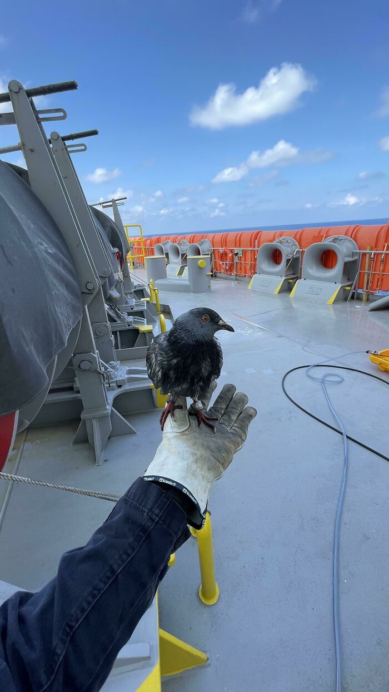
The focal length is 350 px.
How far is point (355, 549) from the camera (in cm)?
76.4
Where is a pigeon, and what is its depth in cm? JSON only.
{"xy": [187, 360], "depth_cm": 64.4}
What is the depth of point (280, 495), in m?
0.911
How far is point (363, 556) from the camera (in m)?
0.750
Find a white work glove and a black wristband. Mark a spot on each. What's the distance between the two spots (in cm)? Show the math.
White work glove: at (200, 450), depth ≈ 57.1 cm
Black wristband: at (181, 499), depth ≈ 43.7 cm
Gap across the image ≈ 3.5 cm
Depth gap = 57.1 - 43.7 = 13.4 cm
Straight-line distance = sqrt(gap across the image^2 + depth gap^2) = sqrt(3.5^2 + 13.4^2) = 13.8 cm
